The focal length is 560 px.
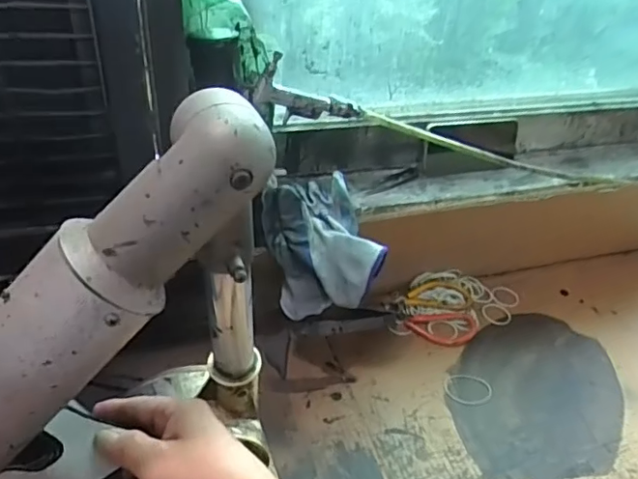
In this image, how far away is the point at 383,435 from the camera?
0.662 meters

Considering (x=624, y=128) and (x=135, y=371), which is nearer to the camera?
(x=135, y=371)

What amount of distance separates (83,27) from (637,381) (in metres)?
0.796

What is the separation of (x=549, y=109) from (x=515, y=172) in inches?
4.94

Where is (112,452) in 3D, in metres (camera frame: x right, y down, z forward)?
(-0.130, 0.134, 0.351)

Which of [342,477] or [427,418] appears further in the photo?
[427,418]

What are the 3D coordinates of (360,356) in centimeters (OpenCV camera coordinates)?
(5.5, 15.8, 75.2)

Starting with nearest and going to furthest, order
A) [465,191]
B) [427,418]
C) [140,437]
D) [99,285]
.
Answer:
1. [99,285]
2. [140,437]
3. [427,418]
4. [465,191]

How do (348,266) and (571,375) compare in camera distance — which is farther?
(571,375)

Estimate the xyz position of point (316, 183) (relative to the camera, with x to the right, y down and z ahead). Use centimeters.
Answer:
(-0.3, -7.2, 72.2)

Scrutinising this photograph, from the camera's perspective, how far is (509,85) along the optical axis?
0.875m

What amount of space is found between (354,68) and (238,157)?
1.755 ft

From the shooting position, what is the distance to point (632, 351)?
2.653 feet

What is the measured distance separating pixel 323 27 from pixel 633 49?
56.9 cm

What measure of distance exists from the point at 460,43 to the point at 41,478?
0.743 metres

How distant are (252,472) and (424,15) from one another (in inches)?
25.05

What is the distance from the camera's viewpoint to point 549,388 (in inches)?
28.85

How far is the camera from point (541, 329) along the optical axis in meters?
0.832

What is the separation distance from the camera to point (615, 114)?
96.2cm

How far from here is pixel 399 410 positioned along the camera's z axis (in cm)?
69.0

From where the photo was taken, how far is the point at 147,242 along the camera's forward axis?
268 mm

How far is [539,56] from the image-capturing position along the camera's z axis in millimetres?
856

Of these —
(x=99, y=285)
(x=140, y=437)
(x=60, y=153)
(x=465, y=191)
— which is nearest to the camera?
(x=99, y=285)
